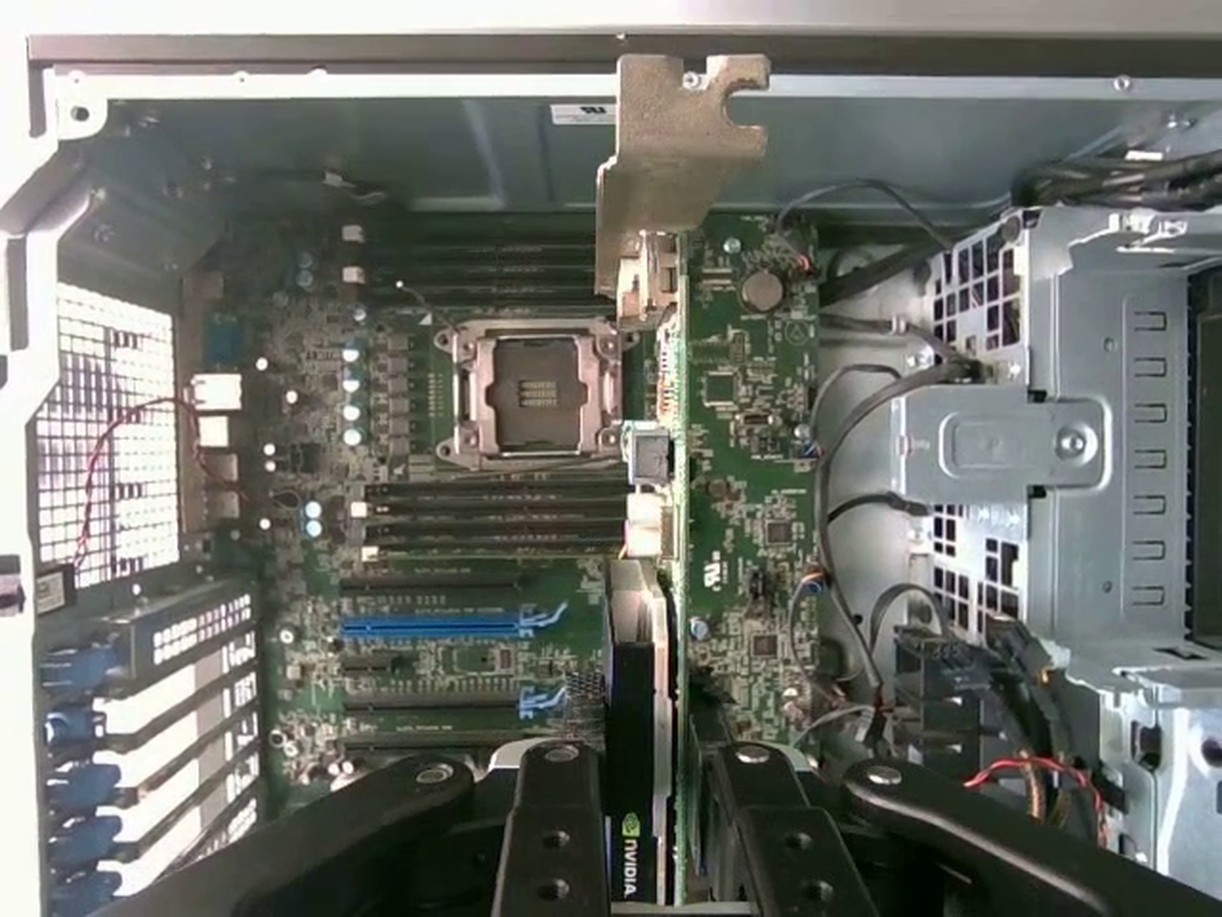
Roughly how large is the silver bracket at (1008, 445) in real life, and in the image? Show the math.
Real size ~ 8.8 cm
Opposite edges: (894, 445), (1106, 445)
Size in pixels = 1106 - 894 = 212 px
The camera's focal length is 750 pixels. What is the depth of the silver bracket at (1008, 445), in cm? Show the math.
Depth = focal length * real size / size in pixels = 750 * 8.8 / 212 = 31.1 cm
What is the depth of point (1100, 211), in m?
0.31
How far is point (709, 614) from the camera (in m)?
0.39
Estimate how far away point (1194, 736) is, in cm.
28.5
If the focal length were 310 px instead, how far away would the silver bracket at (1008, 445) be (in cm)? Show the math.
Depth = focal length * real size / size in pixels = 310 * 8.8 / 212 = 12.9 cm
